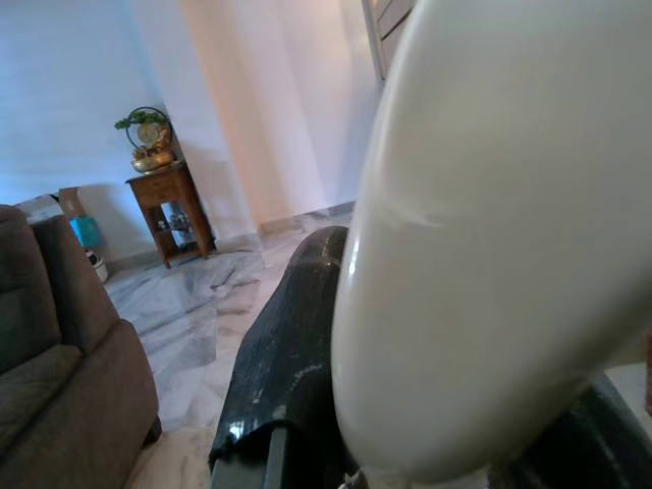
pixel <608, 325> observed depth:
2in
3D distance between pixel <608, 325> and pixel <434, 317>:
1in
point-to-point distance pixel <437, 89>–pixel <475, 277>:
1in
